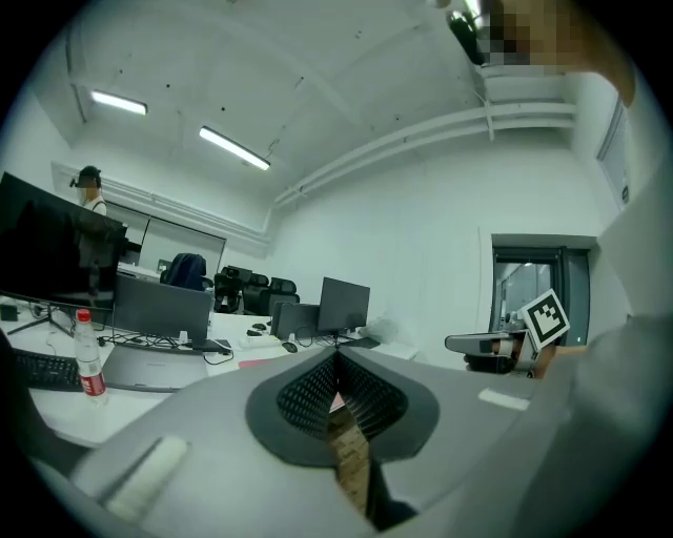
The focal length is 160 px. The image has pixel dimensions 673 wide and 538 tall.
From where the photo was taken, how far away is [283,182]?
329.8cm

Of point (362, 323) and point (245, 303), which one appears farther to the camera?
point (245, 303)

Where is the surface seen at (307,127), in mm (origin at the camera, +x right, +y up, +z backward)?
(-429, 2212, -1984)

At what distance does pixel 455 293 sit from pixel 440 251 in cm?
40.3

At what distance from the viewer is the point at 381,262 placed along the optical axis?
1.703 m

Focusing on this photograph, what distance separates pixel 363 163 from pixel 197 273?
2.288 metres

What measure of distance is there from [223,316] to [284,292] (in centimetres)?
73.8

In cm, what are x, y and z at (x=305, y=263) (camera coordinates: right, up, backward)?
(-50.0, 9.1, -265.4)

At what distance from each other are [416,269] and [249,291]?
6.910ft

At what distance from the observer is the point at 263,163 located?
206.0cm

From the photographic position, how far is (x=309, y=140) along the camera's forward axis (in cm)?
221.8

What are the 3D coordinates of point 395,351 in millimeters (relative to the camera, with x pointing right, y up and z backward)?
(464, -634, -1089)

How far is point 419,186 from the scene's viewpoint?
157.0cm

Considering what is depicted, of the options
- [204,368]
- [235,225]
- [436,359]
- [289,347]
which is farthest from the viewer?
[235,225]

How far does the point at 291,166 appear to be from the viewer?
9.165 ft

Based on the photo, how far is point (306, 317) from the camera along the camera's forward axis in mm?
1045

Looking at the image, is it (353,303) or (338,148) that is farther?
(338,148)

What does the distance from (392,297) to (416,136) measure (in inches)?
75.49

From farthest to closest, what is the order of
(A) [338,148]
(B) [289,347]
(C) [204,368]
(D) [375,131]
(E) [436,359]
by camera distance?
(A) [338,148]
(D) [375,131]
(E) [436,359]
(B) [289,347]
(C) [204,368]

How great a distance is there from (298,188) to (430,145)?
2.211 metres

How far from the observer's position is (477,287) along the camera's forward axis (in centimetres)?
100.8

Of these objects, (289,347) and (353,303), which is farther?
(353,303)

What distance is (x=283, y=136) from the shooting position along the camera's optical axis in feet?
7.022
